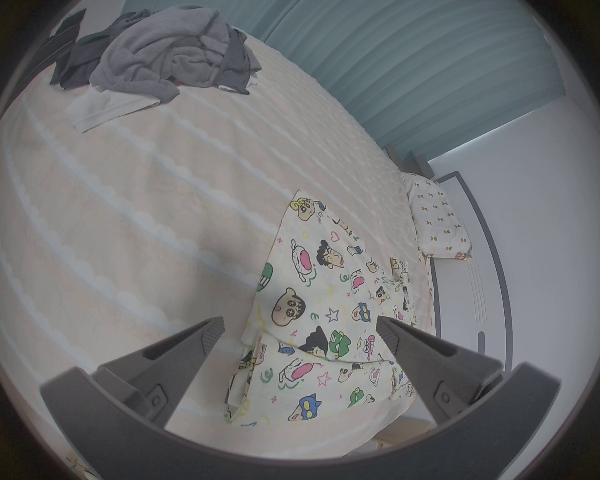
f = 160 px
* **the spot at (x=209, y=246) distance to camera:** 7 in
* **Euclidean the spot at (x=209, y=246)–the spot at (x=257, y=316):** 4 in
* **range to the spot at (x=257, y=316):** 7 in
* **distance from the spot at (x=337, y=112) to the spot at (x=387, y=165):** 18 in
